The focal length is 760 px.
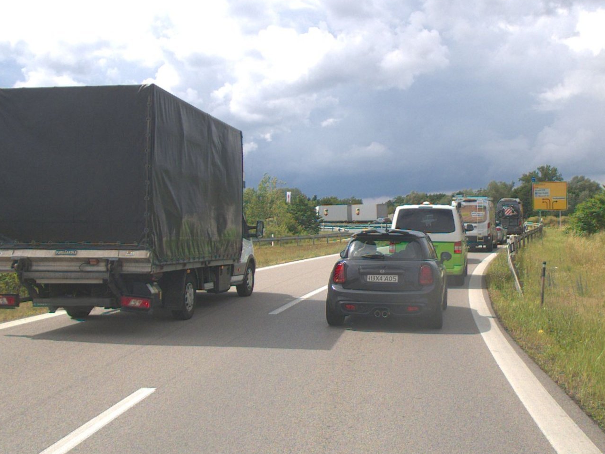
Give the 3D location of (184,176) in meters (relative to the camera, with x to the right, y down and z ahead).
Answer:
(-1.76, -0.72, 11.57)

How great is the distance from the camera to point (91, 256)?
32.5ft

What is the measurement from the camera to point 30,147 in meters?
10.2

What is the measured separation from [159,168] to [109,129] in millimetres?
911

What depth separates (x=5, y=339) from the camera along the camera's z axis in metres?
10.2

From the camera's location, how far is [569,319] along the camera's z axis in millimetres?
10869

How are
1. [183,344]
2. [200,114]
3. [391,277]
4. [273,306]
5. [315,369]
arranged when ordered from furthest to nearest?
[273,306] > [200,114] > [391,277] > [183,344] > [315,369]

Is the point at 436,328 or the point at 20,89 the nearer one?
the point at 20,89

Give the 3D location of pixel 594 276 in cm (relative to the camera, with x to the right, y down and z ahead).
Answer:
(789, 128, 2019)

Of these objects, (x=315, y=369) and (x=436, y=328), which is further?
(x=436, y=328)

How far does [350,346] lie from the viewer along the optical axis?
9578 mm

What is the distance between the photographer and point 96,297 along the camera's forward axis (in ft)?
36.5

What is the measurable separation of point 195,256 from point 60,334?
2.27m

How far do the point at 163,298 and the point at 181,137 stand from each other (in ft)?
7.58

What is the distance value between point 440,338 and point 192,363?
11.8 ft

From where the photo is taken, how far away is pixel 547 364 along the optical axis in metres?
8.46

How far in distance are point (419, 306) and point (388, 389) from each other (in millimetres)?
3725

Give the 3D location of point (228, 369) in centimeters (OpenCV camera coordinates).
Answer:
(-77, 143, 813)

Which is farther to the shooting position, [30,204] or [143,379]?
[30,204]

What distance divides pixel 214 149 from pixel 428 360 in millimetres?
6019

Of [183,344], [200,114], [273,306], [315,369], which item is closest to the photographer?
[315,369]

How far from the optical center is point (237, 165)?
15.2m

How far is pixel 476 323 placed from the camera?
11.6 metres
